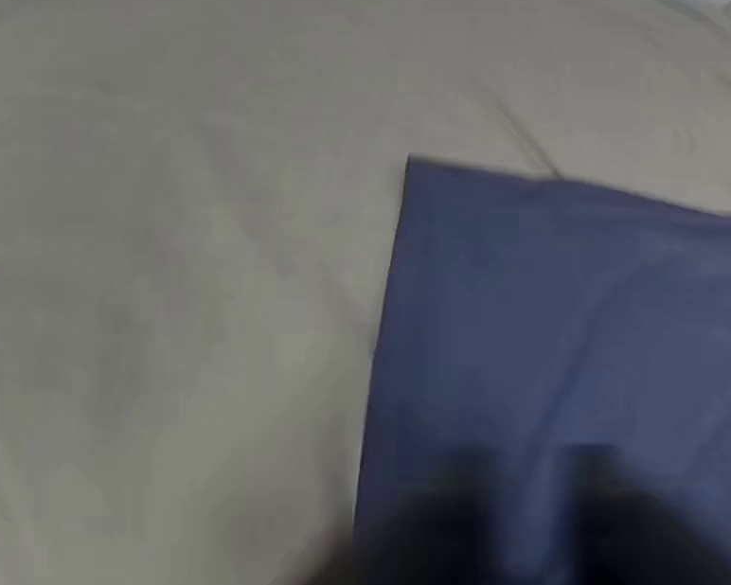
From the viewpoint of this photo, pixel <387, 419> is 24.6 cm away.
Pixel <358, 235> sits 31.8 cm from the camera.
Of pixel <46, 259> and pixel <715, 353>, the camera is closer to pixel <715, 353>.
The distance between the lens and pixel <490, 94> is 42.8 cm.
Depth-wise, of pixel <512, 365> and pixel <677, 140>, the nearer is pixel <512, 365>.
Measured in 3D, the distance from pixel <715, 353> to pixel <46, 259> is 38.8 cm.
